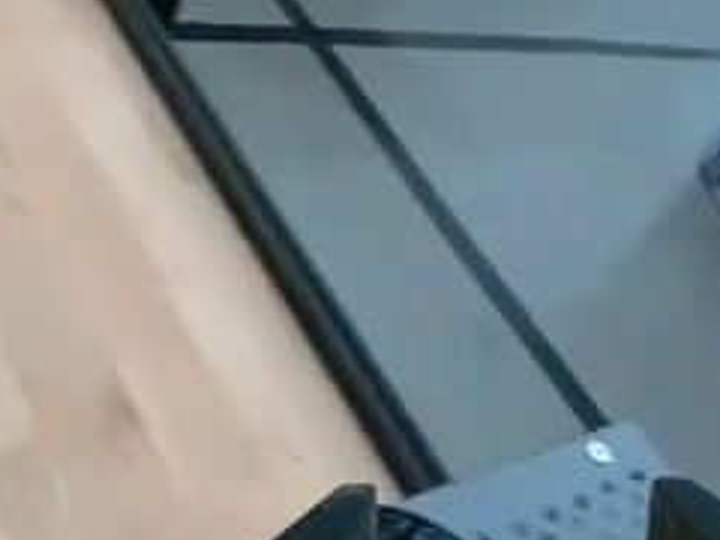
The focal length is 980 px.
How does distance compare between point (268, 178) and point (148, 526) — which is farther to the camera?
point (268, 178)

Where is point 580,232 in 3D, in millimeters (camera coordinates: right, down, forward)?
(547, -90, 2394)

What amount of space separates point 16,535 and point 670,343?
6.512 ft

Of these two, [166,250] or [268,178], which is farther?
[268,178]

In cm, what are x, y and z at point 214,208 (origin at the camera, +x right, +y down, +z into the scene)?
(-8.8, -3.7, 61.0)

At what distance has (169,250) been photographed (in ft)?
1.87

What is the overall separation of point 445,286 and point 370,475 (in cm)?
154.6

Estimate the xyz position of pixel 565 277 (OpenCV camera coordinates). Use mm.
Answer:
(477, 20, 2232)

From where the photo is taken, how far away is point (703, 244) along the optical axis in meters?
2.59

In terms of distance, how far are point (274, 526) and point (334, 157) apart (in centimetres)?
179.6

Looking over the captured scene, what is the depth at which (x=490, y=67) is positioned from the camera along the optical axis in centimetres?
283.8

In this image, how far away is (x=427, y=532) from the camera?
26.5 centimetres

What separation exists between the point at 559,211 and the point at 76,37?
6.157 feet

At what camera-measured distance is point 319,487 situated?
0.49 meters

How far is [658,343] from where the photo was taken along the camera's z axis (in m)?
2.19

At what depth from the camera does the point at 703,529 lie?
0.09 metres

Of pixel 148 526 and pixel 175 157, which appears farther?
pixel 175 157

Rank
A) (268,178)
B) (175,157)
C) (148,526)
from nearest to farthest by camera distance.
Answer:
(148,526) → (175,157) → (268,178)

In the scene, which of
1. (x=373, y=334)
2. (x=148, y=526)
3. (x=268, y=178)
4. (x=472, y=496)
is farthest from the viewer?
(x=268, y=178)

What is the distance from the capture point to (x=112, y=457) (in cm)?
45.9

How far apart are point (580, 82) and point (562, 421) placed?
145.3 cm

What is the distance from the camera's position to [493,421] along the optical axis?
5.906 ft

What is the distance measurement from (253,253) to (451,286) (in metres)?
1.48
